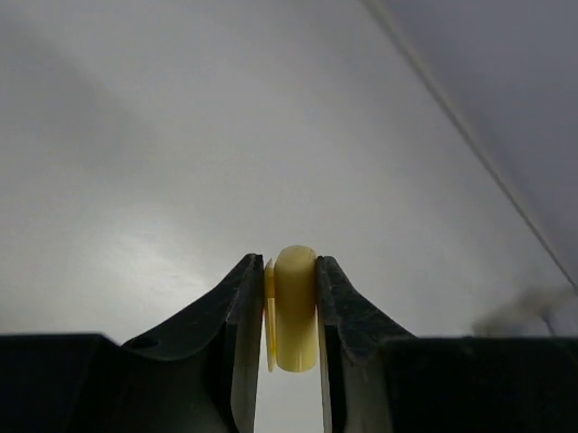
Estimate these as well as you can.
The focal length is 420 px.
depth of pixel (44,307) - 24 centimetres.
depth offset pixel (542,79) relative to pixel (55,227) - 25 centimetres.
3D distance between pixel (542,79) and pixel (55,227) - 54 centimetres.
